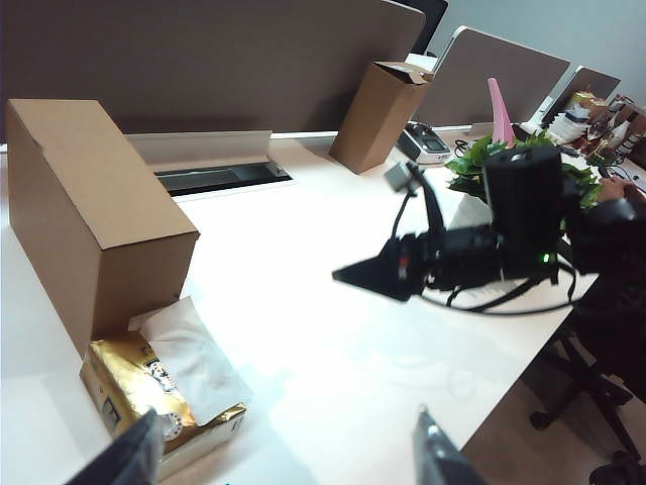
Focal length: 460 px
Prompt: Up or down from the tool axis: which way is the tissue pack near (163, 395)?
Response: Down

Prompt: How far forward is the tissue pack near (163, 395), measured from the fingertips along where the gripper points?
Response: 23.5 cm

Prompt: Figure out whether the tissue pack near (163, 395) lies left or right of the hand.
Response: Left

